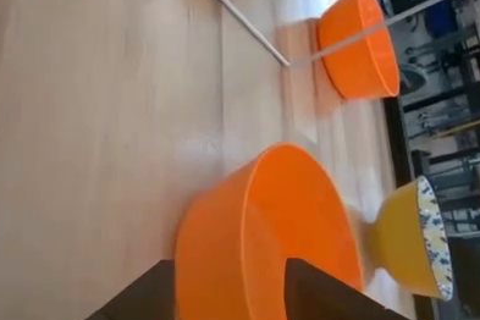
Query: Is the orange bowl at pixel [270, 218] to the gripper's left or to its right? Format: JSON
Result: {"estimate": "right"}
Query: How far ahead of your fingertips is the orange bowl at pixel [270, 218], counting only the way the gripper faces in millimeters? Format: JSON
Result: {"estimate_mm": 118}
